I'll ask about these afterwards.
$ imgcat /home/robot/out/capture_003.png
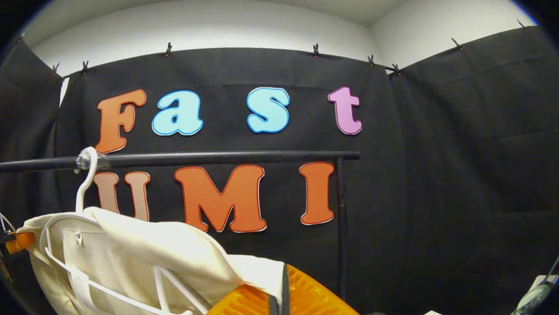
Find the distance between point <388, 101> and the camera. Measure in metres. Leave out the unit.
1.145

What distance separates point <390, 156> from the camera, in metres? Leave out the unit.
1.057

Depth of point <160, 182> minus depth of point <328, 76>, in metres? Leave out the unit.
-0.311

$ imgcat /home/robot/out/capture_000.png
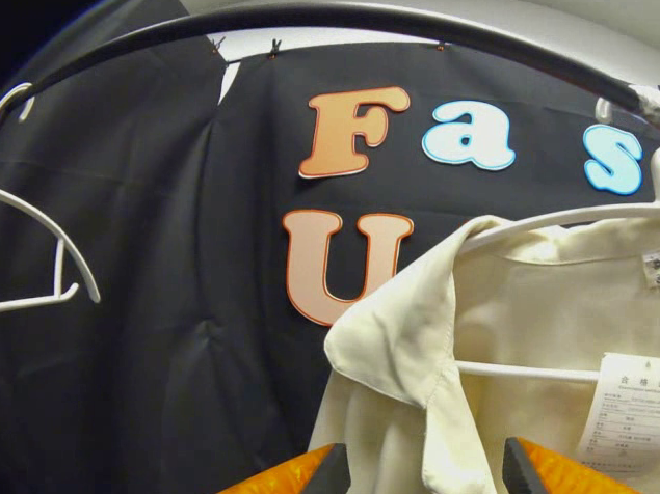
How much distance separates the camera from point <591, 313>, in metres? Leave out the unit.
0.126

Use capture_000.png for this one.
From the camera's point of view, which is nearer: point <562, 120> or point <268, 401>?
point <562, 120>

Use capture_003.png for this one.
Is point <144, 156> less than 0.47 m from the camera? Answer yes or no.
yes

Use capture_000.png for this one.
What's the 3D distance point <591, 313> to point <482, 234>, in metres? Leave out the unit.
0.079

